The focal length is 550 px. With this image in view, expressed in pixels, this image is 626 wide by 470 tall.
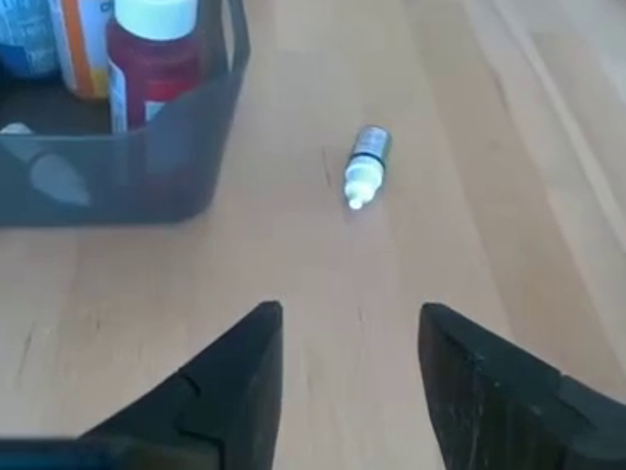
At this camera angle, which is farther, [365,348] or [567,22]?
[567,22]

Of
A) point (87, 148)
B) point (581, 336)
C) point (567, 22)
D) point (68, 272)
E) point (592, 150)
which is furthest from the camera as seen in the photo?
point (567, 22)

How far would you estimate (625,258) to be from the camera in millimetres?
282

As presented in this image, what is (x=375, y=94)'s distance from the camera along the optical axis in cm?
32.5

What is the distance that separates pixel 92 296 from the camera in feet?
0.689

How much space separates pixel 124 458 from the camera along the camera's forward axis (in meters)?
0.036

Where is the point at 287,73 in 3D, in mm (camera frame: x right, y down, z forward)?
(-15, -94, 320)

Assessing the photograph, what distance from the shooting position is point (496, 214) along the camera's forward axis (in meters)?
0.283

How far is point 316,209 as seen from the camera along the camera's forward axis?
0.260 m

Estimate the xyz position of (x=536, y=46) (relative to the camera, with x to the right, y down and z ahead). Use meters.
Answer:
(0.160, -0.135, 0.395)

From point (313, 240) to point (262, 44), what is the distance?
0.148 metres

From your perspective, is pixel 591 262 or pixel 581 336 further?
pixel 591 262

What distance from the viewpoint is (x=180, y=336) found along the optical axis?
0.680 ft

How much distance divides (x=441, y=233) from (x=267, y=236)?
0.086 m

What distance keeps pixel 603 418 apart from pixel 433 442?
150mm

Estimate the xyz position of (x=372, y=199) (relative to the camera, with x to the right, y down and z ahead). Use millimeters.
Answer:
(29, -17, 271)

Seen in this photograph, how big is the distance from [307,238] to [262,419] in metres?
0.169

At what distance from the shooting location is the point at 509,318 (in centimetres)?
24.4

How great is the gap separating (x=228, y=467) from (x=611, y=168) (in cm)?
32.8

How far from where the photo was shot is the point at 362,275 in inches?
9.53

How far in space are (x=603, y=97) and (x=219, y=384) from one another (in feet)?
1.255

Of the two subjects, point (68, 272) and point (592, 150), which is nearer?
point (68, 272)

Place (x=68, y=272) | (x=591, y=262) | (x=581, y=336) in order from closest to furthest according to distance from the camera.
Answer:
(x=68, y=272) < (x=581, y=336) < (x=591, y=262)
